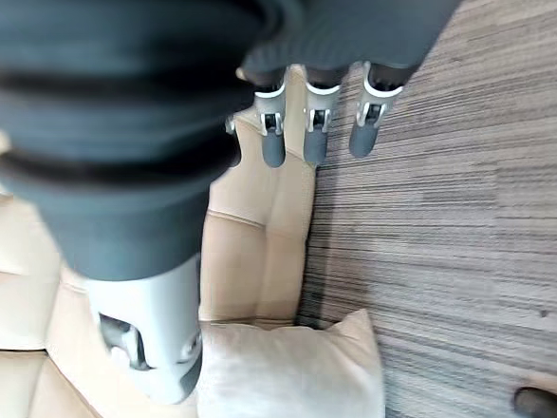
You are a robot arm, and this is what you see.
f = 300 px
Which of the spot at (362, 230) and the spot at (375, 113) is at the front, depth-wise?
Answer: The spot at (375, 113)
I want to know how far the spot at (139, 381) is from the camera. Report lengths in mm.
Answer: 74 millimetres
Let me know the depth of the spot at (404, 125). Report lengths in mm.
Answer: 719 millimetres
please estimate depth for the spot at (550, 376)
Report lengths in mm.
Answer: 478 millimetres
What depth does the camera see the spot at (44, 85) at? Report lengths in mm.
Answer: 41 millimetres
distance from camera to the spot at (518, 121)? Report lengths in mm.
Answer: 591 millimetres
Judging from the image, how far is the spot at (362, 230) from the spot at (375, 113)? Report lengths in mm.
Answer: 593 millimetres
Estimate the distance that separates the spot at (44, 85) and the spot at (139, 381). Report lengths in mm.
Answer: 71 millimetres
